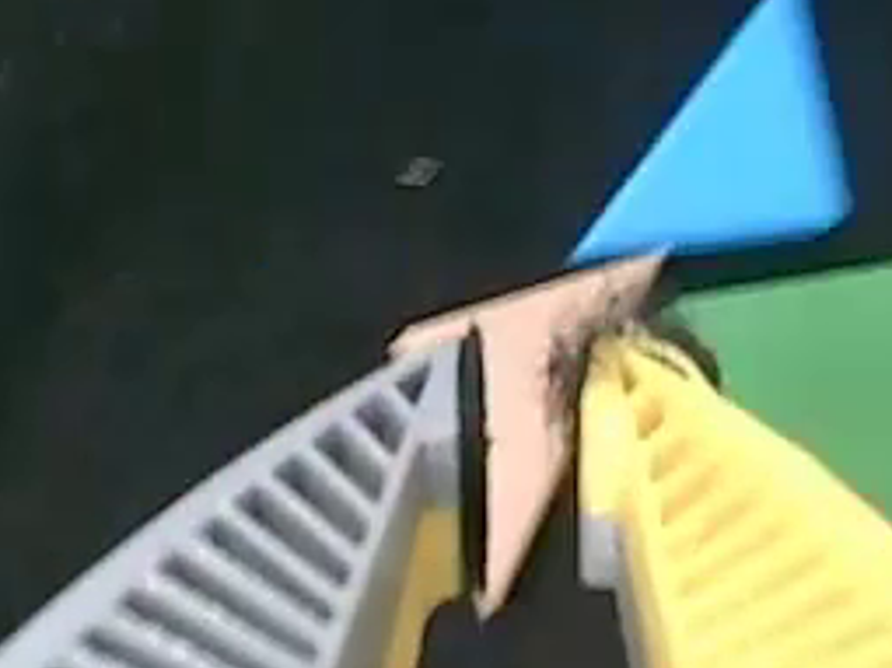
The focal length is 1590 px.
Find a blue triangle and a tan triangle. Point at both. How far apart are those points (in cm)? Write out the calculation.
Blue triangle: at (729, 148), depth ~ 20.0 cm
Tan triangle: at (515, 445), depth ~ 18.9 cm
Gap across the image ~ 4.4 cm
Depth gap = 20.0 - 18.9 = 1.1 cm
Total distance = sqrt(gap across the image**2 + depth gap**2) = sqrt(4.4**2 + 1.1**2) = 4.5 cm
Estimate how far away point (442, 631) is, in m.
0.189
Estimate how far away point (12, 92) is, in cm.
19.6
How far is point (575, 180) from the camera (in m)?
0.203
